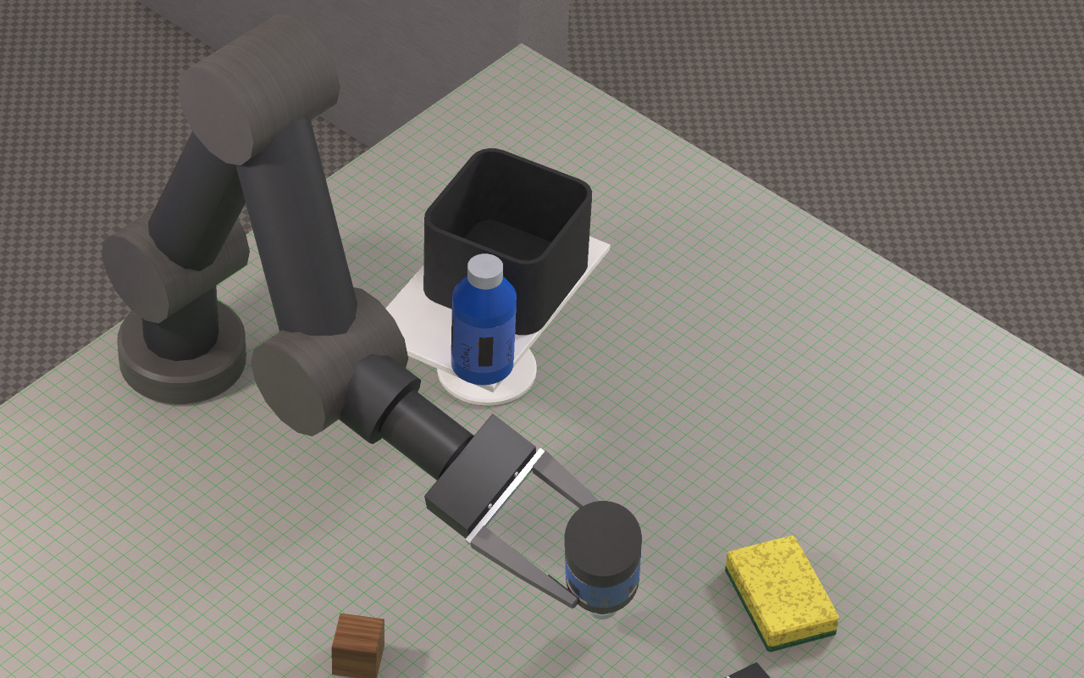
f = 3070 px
Which has the larger distance to the camera, point (503, 191) or the bottle at pixel (603, 557)? -> Point (503, 191)
i need the depth for the cube at pixel (357, 646)
A rough figure will do. Spell it out. -> Two hundred fifty-three centimetres
Which is nearer to the camera, would you say: point (678, 571) or point (116, 302)? -> Point (678, 571)
How much distance separates the camera from point (471, 365)? A rough figure will do. Spell it out. -> Two hundred sixty-four centimetres
Quick one: depth of point (157, 340)? A rough figure will do. Spell it out. -> Two hundred seventy-five centimetres
